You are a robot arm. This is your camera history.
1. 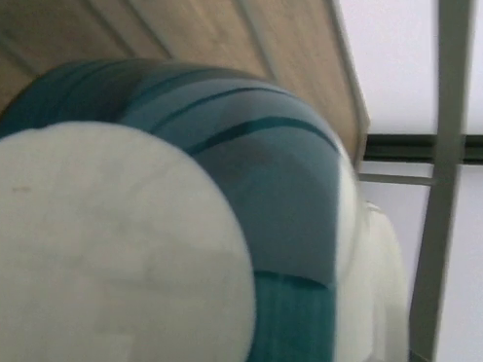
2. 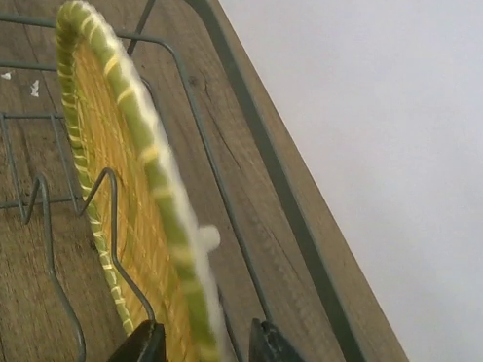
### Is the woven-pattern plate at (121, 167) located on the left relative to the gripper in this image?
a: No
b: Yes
b

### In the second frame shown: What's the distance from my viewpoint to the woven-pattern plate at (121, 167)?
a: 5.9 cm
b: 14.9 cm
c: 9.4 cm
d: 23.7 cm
b

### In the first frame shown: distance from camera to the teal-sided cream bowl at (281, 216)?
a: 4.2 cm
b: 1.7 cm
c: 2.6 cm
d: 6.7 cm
d

